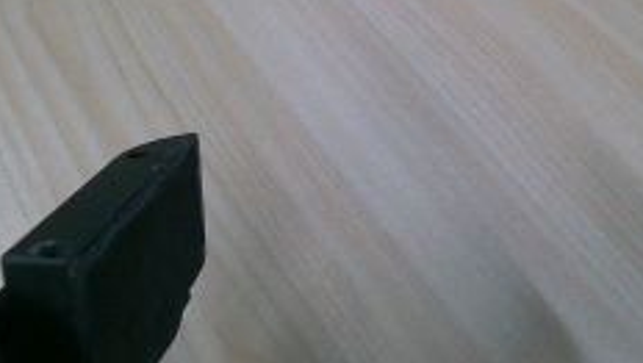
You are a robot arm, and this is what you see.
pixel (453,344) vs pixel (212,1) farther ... pixel (212,1)
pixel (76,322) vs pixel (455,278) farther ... pixel (455,278)
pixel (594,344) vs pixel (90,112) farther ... pixel (90,112)
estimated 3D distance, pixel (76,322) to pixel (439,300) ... 8cm
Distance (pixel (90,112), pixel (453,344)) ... 10cm
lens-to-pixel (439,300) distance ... 13cm
